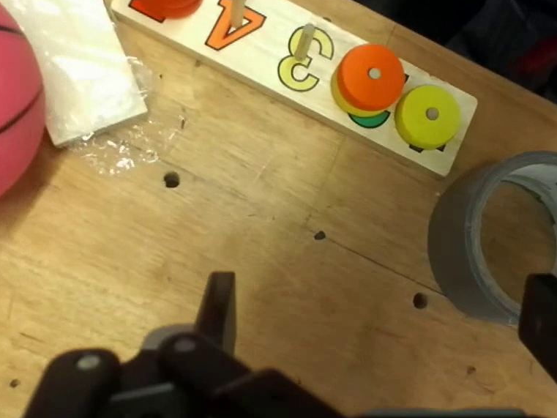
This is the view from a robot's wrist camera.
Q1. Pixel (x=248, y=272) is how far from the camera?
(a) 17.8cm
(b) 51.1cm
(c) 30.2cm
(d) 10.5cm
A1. (c)

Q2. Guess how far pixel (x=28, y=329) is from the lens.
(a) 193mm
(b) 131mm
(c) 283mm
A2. (c)

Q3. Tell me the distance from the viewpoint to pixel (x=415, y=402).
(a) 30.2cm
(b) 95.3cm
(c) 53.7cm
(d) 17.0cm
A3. (a)

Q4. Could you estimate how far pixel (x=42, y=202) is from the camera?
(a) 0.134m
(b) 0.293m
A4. (b)

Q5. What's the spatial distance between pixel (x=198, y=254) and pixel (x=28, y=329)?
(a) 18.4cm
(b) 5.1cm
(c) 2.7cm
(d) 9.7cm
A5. (d)

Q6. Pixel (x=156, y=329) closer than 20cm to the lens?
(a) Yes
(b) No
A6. (b)

